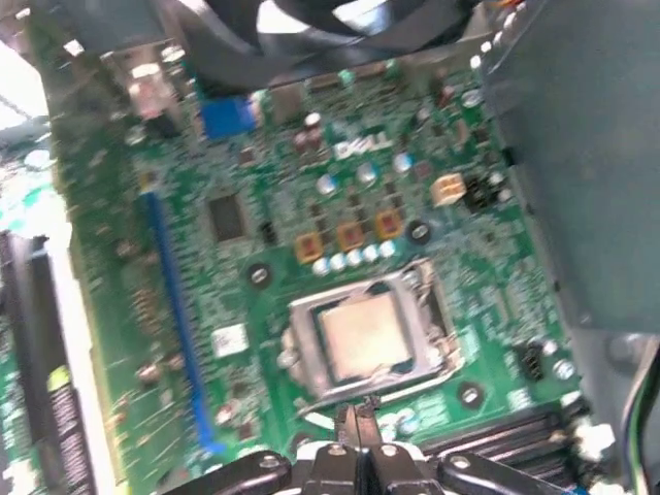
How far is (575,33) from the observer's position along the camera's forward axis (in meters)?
0.14

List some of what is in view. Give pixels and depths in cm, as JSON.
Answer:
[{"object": "motherboard", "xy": [257, 185], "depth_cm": 18.7}, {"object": "cpu", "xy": [367, 336], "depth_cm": 17.4}, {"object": "small white sticker", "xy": [229, 338], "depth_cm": 17.8}]

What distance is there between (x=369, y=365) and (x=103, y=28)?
161mm

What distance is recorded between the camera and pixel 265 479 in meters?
0.08

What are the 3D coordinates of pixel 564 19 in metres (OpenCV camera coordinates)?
(0.086, -0.085, 0.146)

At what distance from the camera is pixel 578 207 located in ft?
0.55

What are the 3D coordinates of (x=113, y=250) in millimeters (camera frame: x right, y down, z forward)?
(-69, -1, 131)

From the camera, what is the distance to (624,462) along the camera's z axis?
17.7cm

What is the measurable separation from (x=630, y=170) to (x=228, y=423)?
180mm

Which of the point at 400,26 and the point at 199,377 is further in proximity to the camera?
the point at 199,377

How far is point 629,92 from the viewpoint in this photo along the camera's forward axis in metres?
0.13

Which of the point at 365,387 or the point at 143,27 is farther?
the point at 365,387

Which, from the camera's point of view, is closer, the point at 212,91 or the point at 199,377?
the point at 212,91

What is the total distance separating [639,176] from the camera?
0.437 feet

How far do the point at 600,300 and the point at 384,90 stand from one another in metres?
0.13

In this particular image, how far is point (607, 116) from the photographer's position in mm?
139

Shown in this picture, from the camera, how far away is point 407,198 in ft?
0.62

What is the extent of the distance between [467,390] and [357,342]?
54mm
